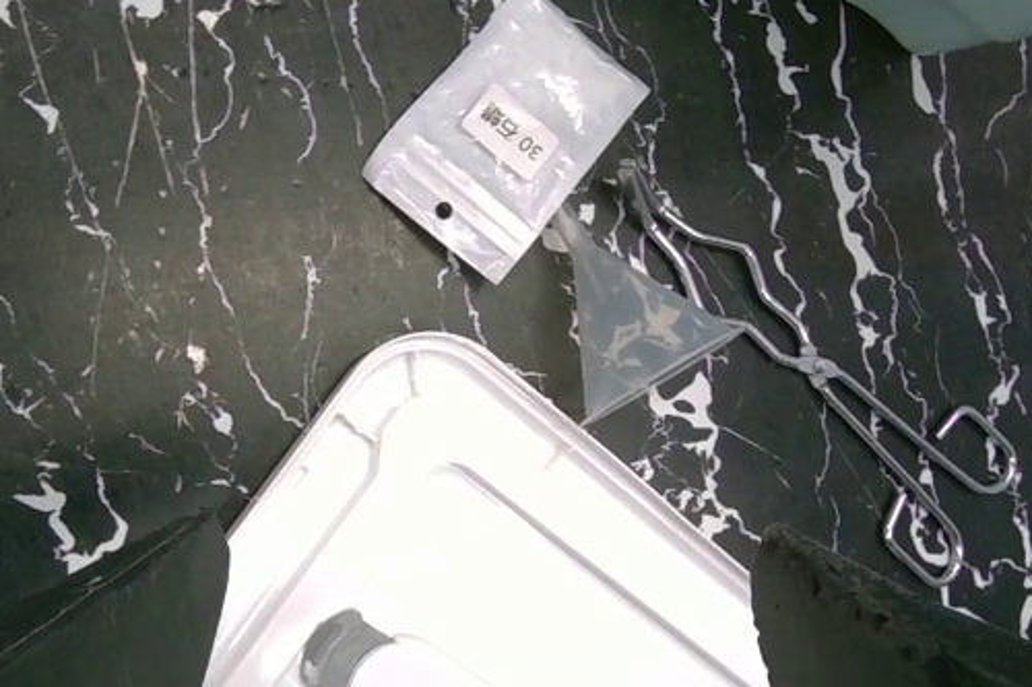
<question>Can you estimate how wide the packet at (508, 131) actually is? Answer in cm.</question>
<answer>5.9</answer>
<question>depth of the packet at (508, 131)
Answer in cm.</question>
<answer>30.0</answer>
